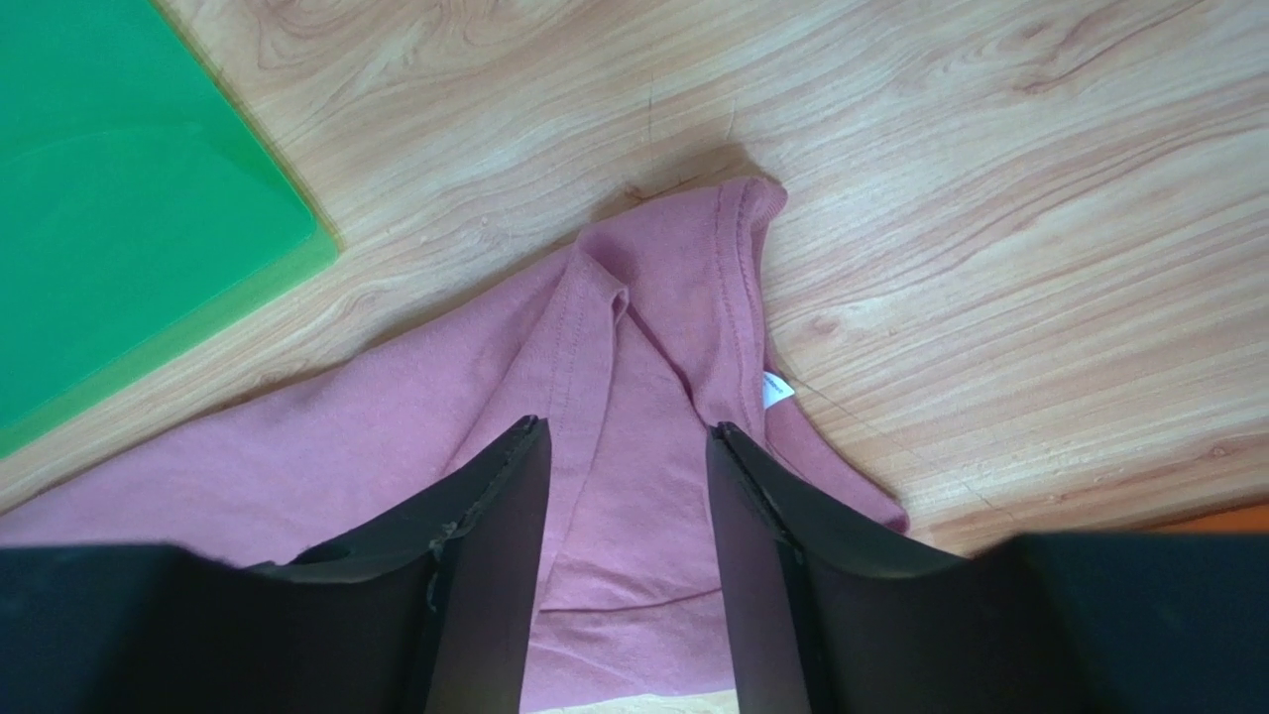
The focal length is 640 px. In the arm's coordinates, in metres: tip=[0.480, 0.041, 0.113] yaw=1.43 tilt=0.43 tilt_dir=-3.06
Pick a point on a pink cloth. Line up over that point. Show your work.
Pink cloth: at (610, 343)
Going straight down, the gripper lands at: (652, 288)
Error right in the image ≈ -0.015 m
Error up in the image ≈ -0.019 m
Image right, in the arm's axes = (cos(yaw), sin(yaw)) = (cos(1.43), sin(1.43)) = (0.140, 0.990)
Image up, in the arm's axes = (-sin(yaw), cos(yaw)) = (-0.990, 0.140)
Move = error right · image right + error up · image up = -0.015 · (0.140, 0.990) + (-0.019) · (-0.990, 0.140) = (0.017, -0.018) m
Goal = tip + move = (0.480, 0.041) + (0.017, -0.018) = (0.497, 0.023) m
Distance to move = √(0.017² + (-0.018)²) = 0.025 m
Lined up before the move (within 0.02 m)? 0.025 ≥ 0.02, so no
